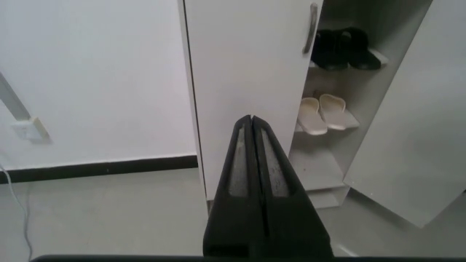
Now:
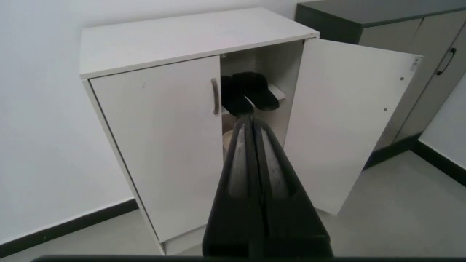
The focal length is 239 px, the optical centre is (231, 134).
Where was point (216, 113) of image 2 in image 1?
[305, 53]
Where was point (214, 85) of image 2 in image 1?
[313, 12]
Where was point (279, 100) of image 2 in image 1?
[381, 63]
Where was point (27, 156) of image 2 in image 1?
[110, 85]
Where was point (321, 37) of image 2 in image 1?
out of view
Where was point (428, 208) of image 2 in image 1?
out of view
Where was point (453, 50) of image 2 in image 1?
out of view
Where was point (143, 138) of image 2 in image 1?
[223, 63]
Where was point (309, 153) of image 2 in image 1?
[404, 137]
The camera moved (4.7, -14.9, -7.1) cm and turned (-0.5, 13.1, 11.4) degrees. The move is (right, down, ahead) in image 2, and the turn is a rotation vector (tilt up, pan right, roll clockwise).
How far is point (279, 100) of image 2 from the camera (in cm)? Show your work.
Same point in image 1: (381, 63)
Lens distortion: small
With the camera's turn undone = (381, 63) rotated by (0.5, -13.1, -11.4) degrees = (299, 47)
Parallax in y = 47 - 100 = -53 px
Pixels from centre = 47 - 134 = -87 px
Depth = (focal length * move down - pixels from centre * move ahead) / parallax = (239 * (-14.9) - (-87) * (-7.1)) / (-53) = (-3561.1 - 617.7) / (-53) = -4178.8 / (-53) = 78.8 cm
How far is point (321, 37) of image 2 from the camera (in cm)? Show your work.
Same point in image 1: out of view, so can't triangulate
Depth by eye: about 80.9 cm
